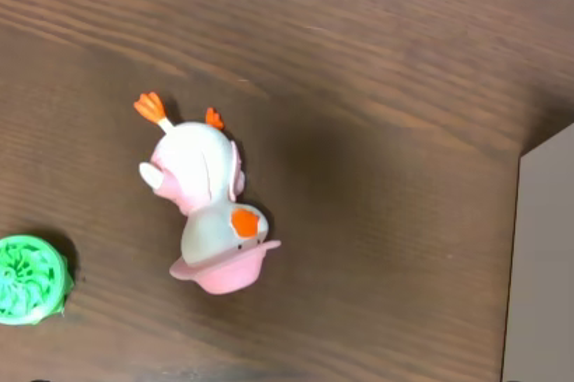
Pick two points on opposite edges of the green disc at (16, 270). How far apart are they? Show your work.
Physical size ~ 5.3 cm
Edge pixels: (6, 236), (33, 323)
Size in the image = sqrt((33 - 6)**2 + (323 - 236)**2) = 91 px
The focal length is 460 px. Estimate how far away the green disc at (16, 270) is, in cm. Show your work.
Depth = focal length * physical size / size in the image = 460 * 5.3 / 91 = 26.8 cm
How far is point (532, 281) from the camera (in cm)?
29.2
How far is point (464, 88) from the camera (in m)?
0.348
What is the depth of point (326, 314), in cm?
29.9
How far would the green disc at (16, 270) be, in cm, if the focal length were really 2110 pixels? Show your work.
Depth = focal length * physical size / size in the image = 2110 * 5.3 / 91 = 122.9 cm
